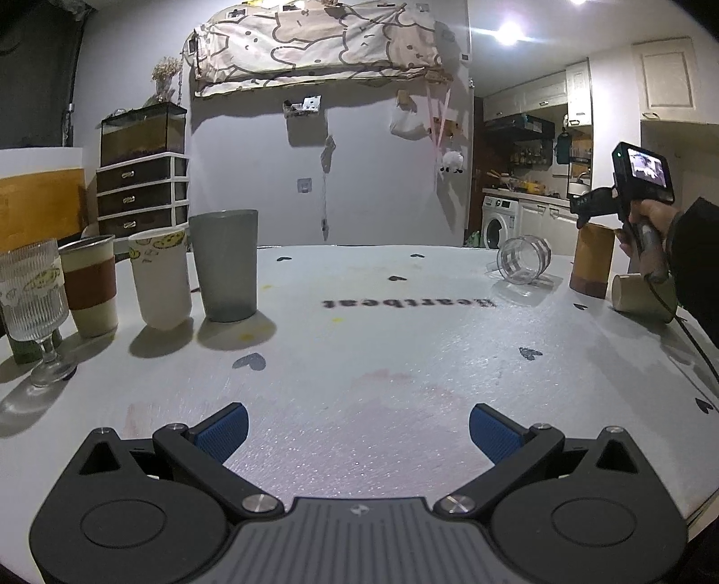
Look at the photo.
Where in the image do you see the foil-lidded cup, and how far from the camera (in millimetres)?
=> Not in this picture
Guess how far the grey tumbler is from the lens. Answer in millimetres. Digits only.
=> 310
Distance, pixel column 131, row 514 to pixel column 320, row 305, in millimetres? Digits only.
=> 338
When you look at this photo, can you tell me which of the two, the cream cup at column 640, row 292 or pixel column 376, row 222, is positioned farther away from the camera that took it?
=> pixel column 376, row 222
